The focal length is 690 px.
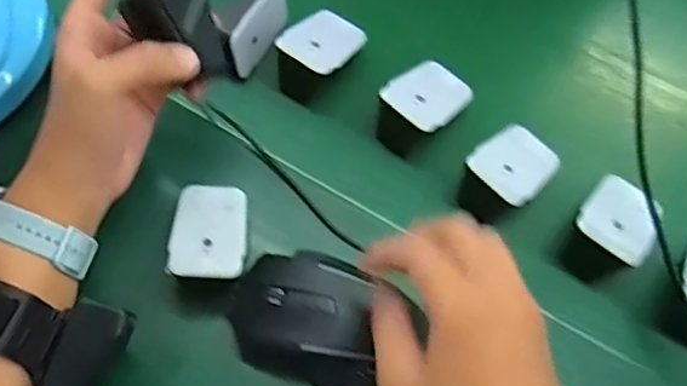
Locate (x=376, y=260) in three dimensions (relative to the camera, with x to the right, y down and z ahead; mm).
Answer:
(16, 36, 363)

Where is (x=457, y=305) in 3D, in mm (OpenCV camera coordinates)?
(51, 52, 318)

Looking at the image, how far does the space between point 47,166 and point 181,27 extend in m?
0.109

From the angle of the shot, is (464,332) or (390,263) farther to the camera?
(390,263)

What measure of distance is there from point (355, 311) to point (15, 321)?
186mm

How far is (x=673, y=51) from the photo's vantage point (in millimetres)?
814

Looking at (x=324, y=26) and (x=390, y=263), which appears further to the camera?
(x=324, y=26)

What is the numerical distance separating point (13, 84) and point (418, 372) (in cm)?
32.6

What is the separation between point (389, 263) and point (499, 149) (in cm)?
15.8

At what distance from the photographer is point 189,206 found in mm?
427

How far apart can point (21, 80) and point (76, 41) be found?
8.9 centimetres

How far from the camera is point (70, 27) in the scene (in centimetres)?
39.6

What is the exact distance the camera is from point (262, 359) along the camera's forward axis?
424 mm

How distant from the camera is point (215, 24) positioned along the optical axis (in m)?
0.408

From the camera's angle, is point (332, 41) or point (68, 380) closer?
point (68, 380)

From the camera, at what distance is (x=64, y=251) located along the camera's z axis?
37.5 centimetres

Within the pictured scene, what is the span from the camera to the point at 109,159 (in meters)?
0.387

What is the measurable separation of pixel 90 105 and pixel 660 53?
0.685 m

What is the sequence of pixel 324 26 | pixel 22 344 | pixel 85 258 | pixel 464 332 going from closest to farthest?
pixel 464 332
pixel 22 344
pixel 85 258
pixel 324 26

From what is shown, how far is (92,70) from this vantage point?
35.7 centimetres

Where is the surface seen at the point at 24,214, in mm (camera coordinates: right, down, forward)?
(-182, 12, 376)

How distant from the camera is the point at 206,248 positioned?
40.8cm

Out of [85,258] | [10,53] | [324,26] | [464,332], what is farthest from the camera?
[324,26]
